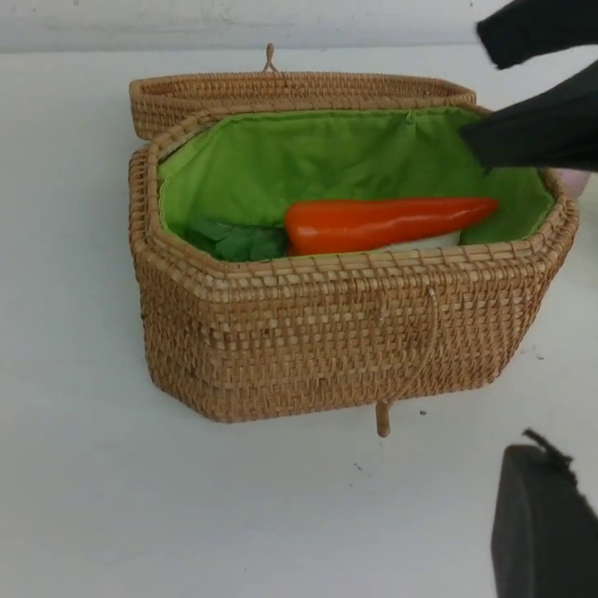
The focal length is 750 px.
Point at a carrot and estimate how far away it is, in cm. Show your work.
Location: (329, 225)
Edges: (285, 229), (489, 215)
Size in pixels = √((489 − 285)² + (229 − 215)²) = 204 px
Physical size ≈ 14.4 cm
Distance = focal length × physical size ÷ size in pixels = 750 × 14.4 ÷ 204 = 52.9 cm
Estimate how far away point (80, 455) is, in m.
0.453
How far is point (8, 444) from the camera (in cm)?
45.5
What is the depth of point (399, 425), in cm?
48.7
